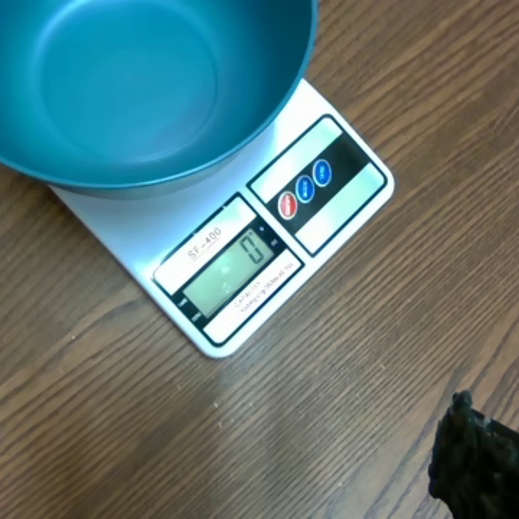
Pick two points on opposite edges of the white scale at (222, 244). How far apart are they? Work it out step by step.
Physical size ≈ 15.2 cm
Edge pixels: (136, 278), (328, 102)
Size in pixels = √((328 − 136)² + (278 − 102)²) = 260 px
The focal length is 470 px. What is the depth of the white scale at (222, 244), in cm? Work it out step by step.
Distance = focal length × physical size ÷ size in pixels = 470 × 15.2 ÷ 260 = 27.5 cm
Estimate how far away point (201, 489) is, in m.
0.250
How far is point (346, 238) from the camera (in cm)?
26.8
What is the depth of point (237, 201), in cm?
26.1
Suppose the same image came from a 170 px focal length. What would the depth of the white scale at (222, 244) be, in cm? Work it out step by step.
Distance = focal length × physical size ÷ size in pixels = 170 × 15.2 ÷ 260 = 9.9 cm
